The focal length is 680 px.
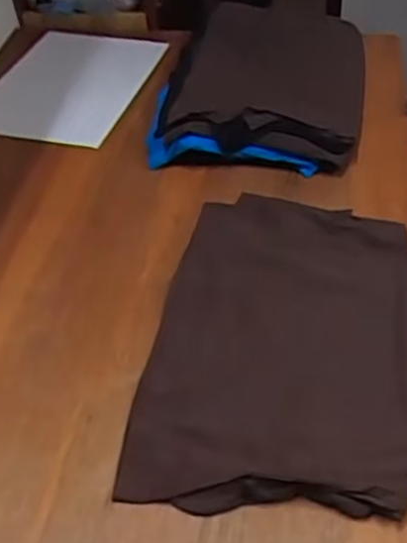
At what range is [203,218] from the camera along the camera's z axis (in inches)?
42.53

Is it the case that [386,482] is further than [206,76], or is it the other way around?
[206,76]

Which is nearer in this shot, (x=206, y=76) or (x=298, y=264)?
(x=298, y=264)

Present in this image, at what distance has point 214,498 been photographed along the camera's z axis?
2.449 ft

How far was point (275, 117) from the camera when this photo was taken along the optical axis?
1.14 metres

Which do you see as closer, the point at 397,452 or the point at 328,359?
the point at 397,452

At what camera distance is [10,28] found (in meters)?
1.68

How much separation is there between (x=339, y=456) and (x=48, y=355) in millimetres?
413

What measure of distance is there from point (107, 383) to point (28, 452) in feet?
0.42

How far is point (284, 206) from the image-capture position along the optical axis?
3.584 feet

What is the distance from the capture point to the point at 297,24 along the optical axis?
1.44 meters

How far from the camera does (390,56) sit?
155.1 cm

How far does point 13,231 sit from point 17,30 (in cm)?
72.6

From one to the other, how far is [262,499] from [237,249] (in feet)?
1.36

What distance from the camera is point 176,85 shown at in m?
1.43

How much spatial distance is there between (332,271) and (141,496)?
43.5cm

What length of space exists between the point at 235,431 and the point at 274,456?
0.216 feet

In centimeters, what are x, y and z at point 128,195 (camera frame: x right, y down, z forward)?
(-13.1, -13.3, 123.6)

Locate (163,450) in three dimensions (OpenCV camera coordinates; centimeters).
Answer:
(-4.5, 20.7, 78.8)

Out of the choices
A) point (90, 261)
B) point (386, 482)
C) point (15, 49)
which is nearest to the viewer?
point (386, 482)

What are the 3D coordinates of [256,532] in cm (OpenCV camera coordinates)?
(5.9, 28.7, 73.4)

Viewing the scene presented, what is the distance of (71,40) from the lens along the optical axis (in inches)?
59.32

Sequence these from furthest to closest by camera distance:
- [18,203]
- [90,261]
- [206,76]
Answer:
[206,76]
[18,203]
[90,261]
